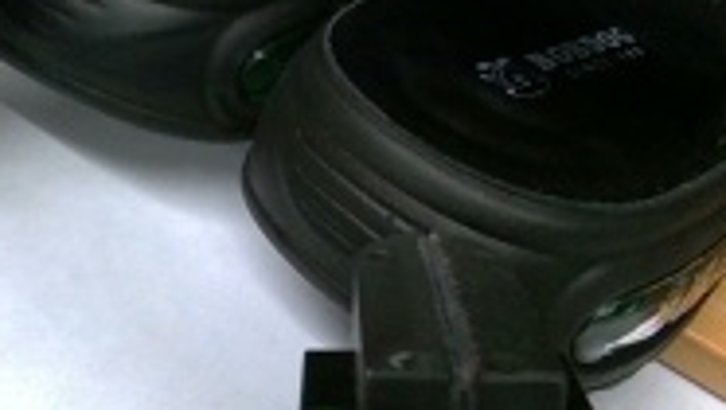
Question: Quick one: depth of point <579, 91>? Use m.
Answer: Around 0.116 m.

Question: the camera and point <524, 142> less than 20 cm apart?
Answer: yes

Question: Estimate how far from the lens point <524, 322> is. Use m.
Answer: Depth: 0.078 m.

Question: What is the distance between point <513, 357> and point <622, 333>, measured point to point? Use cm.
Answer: Straight line: 3.7 cm.

